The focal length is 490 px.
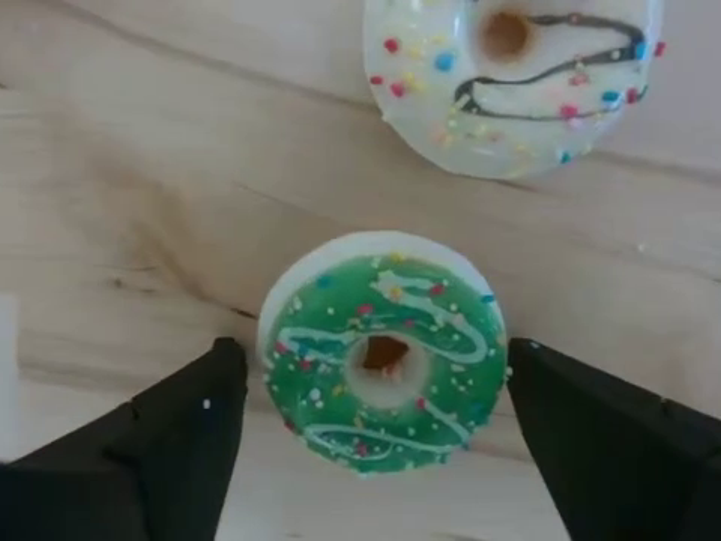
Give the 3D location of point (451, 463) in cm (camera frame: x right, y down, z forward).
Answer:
(2.2, 4.6, 11.7)

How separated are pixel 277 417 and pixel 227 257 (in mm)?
39

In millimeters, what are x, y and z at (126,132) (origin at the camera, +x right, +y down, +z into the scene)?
(-47, -28, 96)

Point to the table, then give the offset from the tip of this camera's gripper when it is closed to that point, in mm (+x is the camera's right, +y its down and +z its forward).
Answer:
(32, 181), offset (-73, -38, -12)

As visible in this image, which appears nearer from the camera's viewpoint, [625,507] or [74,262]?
[625,507]

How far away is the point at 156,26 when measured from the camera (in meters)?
0.091

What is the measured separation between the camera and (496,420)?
0.115m

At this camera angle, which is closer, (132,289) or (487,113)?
(487,113)

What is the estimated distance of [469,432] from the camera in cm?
9.6

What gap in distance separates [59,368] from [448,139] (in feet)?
0.326

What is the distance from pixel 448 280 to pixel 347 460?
0.042 meters

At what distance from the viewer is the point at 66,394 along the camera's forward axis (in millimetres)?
110

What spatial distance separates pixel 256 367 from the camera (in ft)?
0.360

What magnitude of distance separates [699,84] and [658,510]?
0.078m

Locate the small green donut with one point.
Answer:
(383, 361)

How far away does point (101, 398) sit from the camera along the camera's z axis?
11.1cm

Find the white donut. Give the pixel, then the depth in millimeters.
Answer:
[511,75], 83 millimeters

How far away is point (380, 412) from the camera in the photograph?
0.309ft

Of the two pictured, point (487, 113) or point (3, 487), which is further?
point (487, 113)

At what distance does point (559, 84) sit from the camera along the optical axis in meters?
0.082
